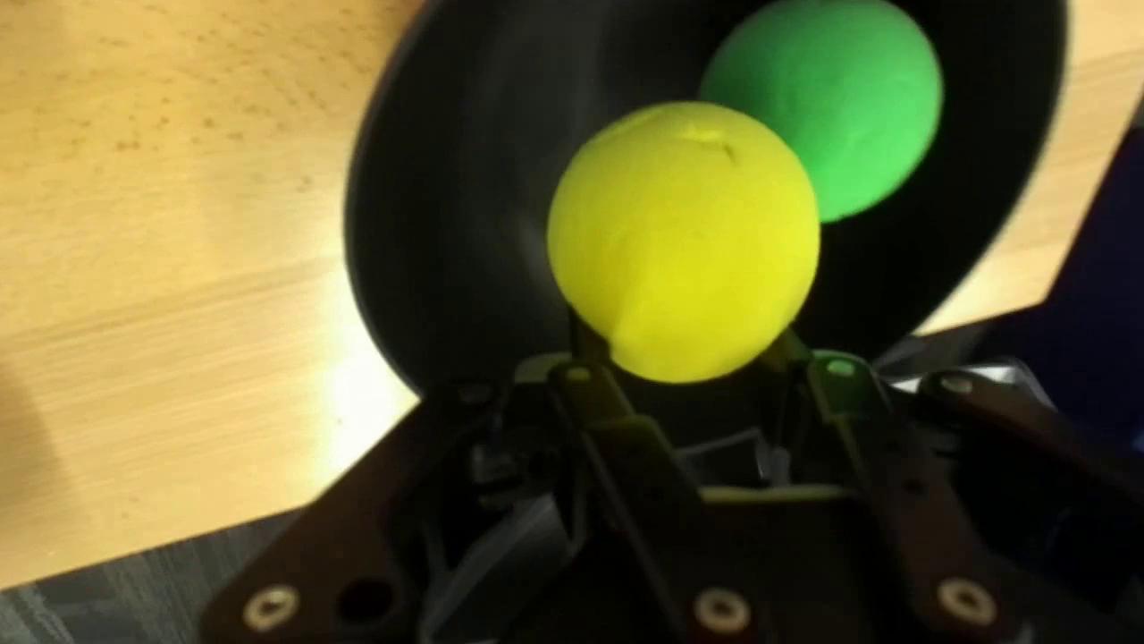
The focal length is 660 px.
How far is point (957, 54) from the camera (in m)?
0.165
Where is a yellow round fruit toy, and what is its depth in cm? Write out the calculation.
Pixel: (685, 216)
Opposite edges: (582, 318), (794, 154)
Size in pixels = √((794 - 582)² + (318 - 154)²) = 268 px
Physical size ≈ 5.4 cm
Depth = focal length × physical size / size in pixels = 660 × 5.4 / 268 = 13.3 cm
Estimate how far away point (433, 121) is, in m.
0.169
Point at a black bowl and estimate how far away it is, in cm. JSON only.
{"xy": [518, 72], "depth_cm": 18.5}
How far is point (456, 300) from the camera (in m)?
0.197
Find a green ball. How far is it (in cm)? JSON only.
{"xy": [824, 68], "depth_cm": 13.7}
